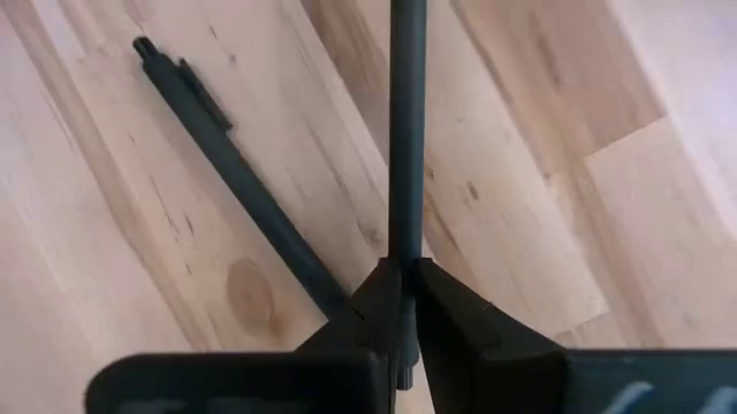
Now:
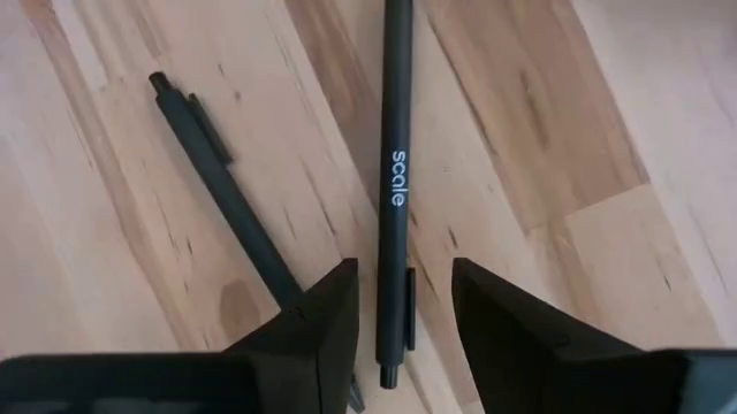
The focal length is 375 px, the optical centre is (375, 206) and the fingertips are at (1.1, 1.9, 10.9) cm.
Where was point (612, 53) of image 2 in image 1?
out of view
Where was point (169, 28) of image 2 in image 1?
out of view
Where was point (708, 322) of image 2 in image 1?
[736, 255]
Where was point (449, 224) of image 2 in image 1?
[468, 177]
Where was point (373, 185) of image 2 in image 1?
[384, 144]
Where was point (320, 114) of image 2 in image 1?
[323, 72]
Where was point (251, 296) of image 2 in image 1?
[262, 271]
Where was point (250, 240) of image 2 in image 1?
[258, 209]
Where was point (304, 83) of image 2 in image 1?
[305, 42]
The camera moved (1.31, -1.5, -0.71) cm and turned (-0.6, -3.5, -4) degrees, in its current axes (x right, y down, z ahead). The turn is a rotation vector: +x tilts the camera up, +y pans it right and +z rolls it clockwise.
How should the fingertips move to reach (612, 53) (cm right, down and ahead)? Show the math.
Same point in image 1: out of view, so can't triangulate
Estimated depth ~ 11.8 cm
Right of the camera = (x - centre x) * depth / focal length = (612 - 375) * 11.8 / 375 = 7.5 cm
Down from the camera = (y - centre y) * depth / focal length = (53 - 206) * 11.8 / 375 = -4.8 cm
From the fingertips = (right, down, depth) - fingertips = (7.5, -4.8, 11.8) - (1.1, 1.9, 10.9) = (6.4, -6.7, 0.9) cm
Between the fingers? no
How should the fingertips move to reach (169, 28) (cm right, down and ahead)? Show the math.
Same point in image 1: out of view, so can't triangulate
Estimated depth ~ 14.0 cm
Right of the camera ~ -7.8 cm
Down from the camera ~ -6.8 cm
From the fingertips = (right, down, depth) - fingertips = (-7.8, -6.8, 14.0) - (1.1, 1.9, 10.9) = (-8.9, -8.7, 3.1) cm
Between the fingers? no
